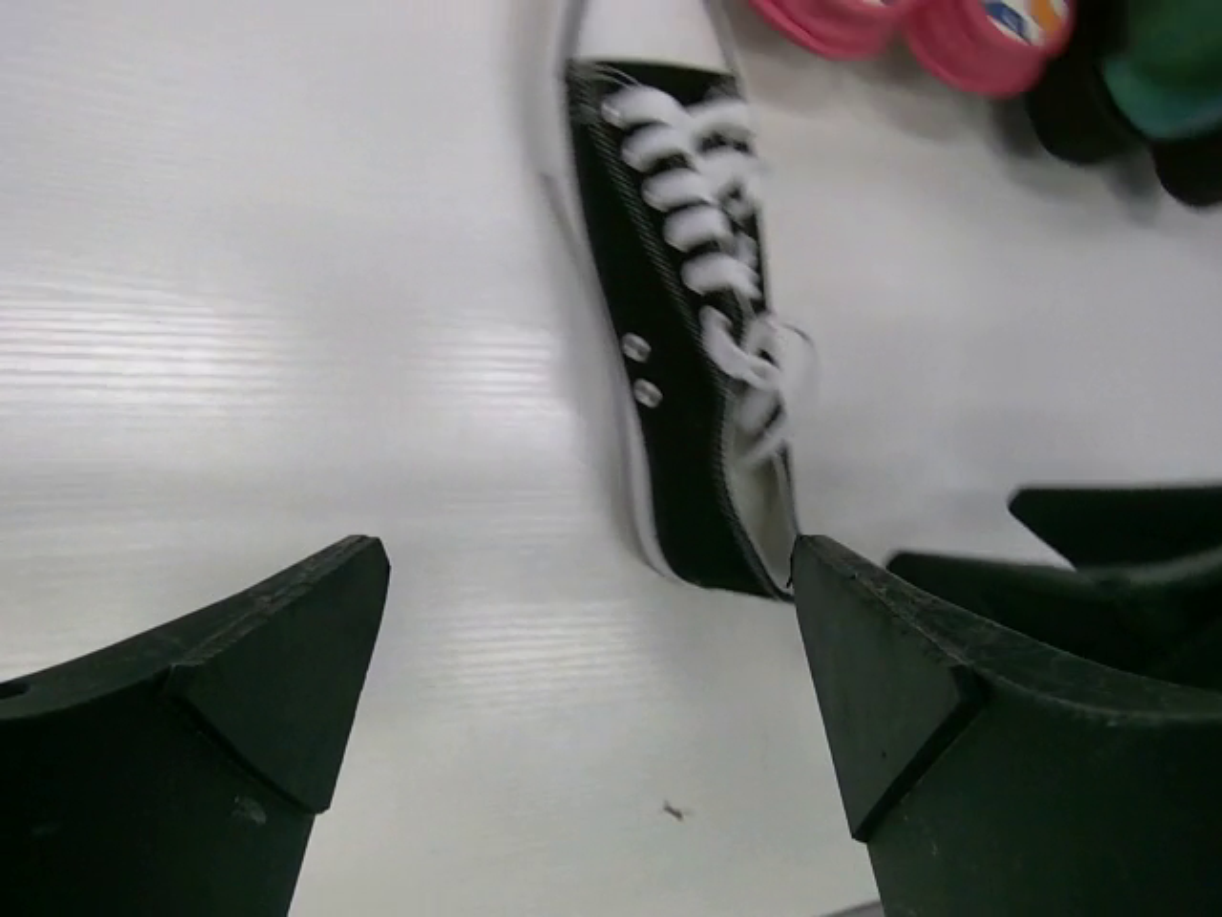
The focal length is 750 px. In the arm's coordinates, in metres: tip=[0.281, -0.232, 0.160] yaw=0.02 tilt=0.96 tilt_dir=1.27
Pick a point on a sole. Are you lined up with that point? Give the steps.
Sole: pixel (548, 132)
Where the gripper would land if lowered vertically: (441, 512)
Offset right in the image ≈ 0.043 m
Offset up in the image ≈ 0.150 m
Image right, in the arm's axes = (cos(yaw), sin(yaw)) = (cos(0.02), sin(0.02)) = (1.000, 0.020)
Image up, in the arm's axes = (-sin(yaw), cos(yaw)) = (-0.020, 1.000)
Move = offset right × image right + offset up × image up = 0.043 × (1.000, 0.020) + 0.150 × (-0.020, 1.000) = (0.040, 0.151) m
Target = tip + move = (0.281, -0.232) + (0.040, 0.151) = (0.321, -0.081) m
Distance to move = √(0.040² + 0.151²) = 0.156 m
Lined up (within 0.02 m)? 0.156 ≥ 0.02, so no
